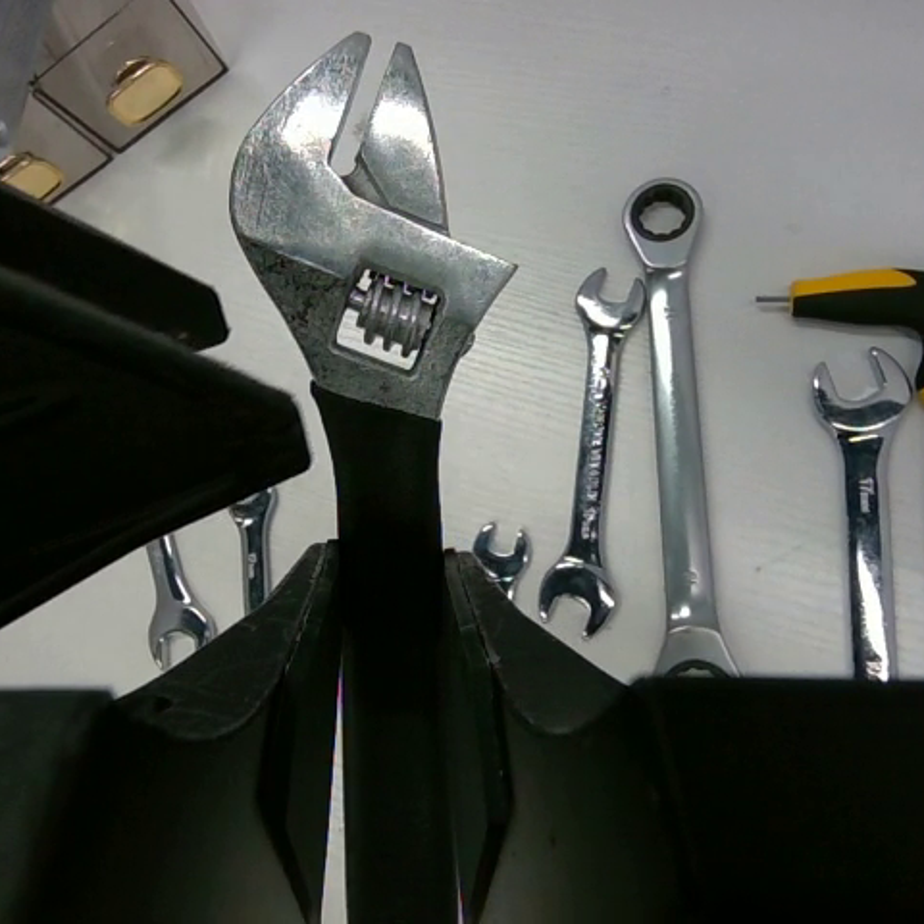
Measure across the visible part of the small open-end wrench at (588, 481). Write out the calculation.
True size: about 12.7 cm
Edge pixels: (577, 598), (606, 301)
Apparent size = sqrt((606 - 577)^2 + (598 - 301)^2) = 298 px
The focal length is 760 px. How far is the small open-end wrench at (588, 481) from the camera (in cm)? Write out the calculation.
Depth = focal length * true size / apparent size = 760 * 12.7 / 298 = 32.4 cm
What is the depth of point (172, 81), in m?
0.384
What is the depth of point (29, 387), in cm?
9.2
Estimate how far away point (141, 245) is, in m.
0.406
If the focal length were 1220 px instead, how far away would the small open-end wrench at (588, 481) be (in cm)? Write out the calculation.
Depth = focal length * true size / apparent size = 1220 * 12.7 / 298 = 52.0 cm
